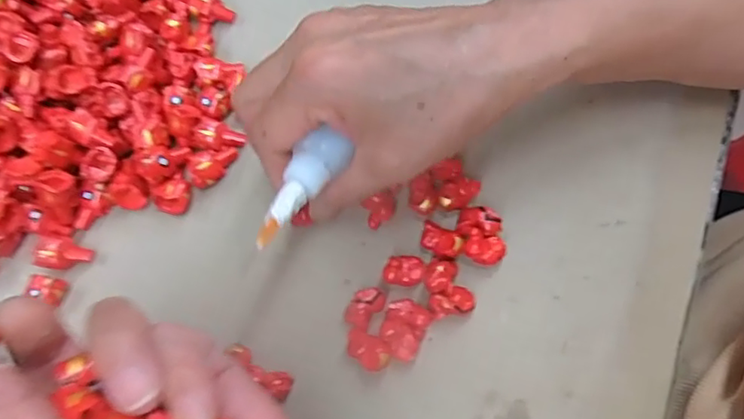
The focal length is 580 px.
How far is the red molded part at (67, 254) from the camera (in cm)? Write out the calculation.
Opposite edges: (34, 249), (94, 257)
Real size: about 2.9 cm
Size in pixels = sqrt((94 - 34)^2 + (257 - 249)^2) = 61 px
Distance = focal length * real size / size in pixels = 580 * 2.9 / 61 = 27.6 cm
